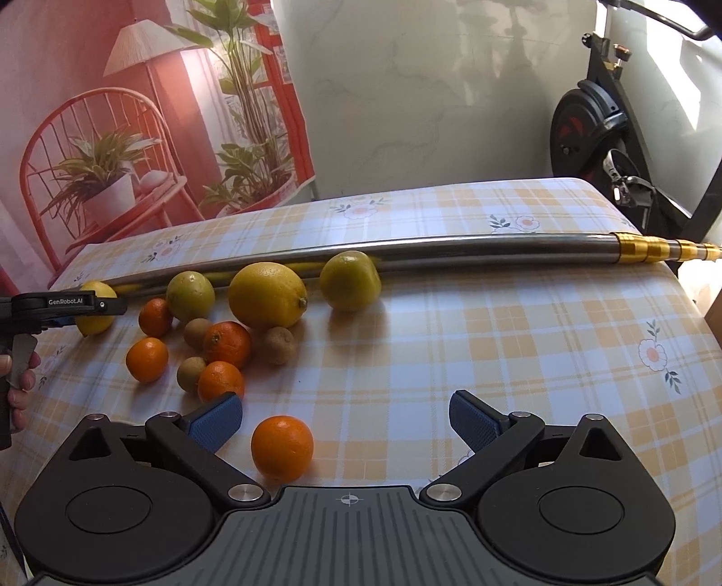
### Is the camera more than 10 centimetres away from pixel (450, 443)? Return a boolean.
True

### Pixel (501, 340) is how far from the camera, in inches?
Close to 8.7 inches.

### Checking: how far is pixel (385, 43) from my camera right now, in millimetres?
Somewhere near 915 millimetres.

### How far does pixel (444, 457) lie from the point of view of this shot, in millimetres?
Its depth is about 176 millimetres.

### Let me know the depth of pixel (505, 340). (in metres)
Looks like 0.221 metres.

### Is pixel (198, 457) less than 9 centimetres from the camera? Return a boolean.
True

